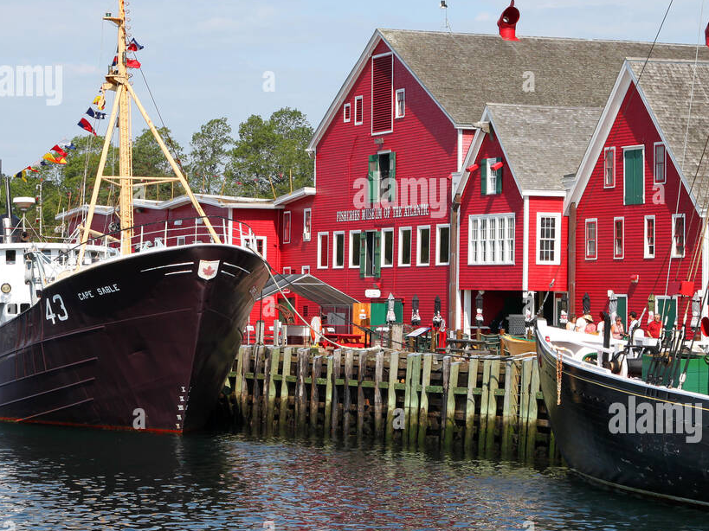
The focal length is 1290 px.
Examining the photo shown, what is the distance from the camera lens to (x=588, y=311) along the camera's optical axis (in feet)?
134

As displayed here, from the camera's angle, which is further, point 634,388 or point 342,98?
point 342,98

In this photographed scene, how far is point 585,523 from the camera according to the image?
21.3 metres

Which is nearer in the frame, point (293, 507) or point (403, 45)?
point (293, 507)

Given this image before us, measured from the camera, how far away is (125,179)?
109 ft

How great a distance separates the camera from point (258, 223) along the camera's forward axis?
2275 inches

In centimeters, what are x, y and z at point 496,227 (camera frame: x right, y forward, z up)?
(491, 4427, 133)

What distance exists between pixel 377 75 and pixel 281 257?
34.7ft

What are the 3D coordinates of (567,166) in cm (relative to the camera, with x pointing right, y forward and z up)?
(728, 4367, 339)

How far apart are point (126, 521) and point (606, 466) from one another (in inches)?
346

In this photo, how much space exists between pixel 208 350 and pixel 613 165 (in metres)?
15.0

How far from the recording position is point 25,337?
35.6 metres

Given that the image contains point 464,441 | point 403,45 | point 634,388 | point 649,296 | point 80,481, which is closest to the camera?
point 634,388

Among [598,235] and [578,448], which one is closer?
[578,448]

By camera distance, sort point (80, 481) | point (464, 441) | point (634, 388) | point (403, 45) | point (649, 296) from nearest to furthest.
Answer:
point (634, 388) < point (80, 481) < point (464, 441) < point (649, 296) < point (403, 45)

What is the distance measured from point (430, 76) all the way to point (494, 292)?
28.8ft

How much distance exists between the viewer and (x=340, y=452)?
31.1m

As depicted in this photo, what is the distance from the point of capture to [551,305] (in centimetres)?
4427

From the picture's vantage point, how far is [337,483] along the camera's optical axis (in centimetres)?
2587

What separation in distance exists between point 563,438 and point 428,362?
27.1ft

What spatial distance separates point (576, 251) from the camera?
42267 mm

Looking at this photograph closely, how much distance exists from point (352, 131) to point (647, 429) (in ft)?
105

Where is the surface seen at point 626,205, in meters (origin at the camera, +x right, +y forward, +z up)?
(8.52, 40.00, 1.88)
